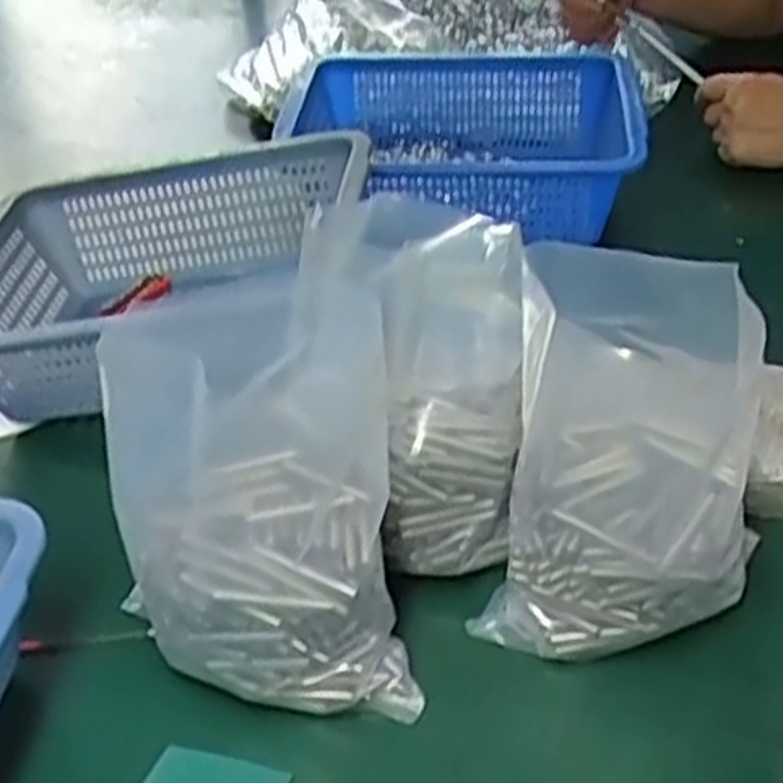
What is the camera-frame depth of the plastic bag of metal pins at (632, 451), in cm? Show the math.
Edge pixels: (659, 255), (595, 657)
Actual size parallel to the image plane: about 21.7 cm
Size in pixels = sqrt((659 - 595)^2 + (657 - 255)^2) = 407 px
Focal length: about 1040 px
Depth = focal length * actual size / size in pixels = 1040 * 21.7 / 407 = 55.4 cm
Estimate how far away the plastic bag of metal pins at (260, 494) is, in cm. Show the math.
Edge pixels: (345, 207), (404, 723)
Actual size parallel to the image plane: about 28.1 cm
Size in pixels = sqrt((404 - 345)^2 + (723 - 207)^2) = 519 px
Depth = focal length * actual size / size in pixels = 1040 * 28.1 / 519 = 56.3 cm
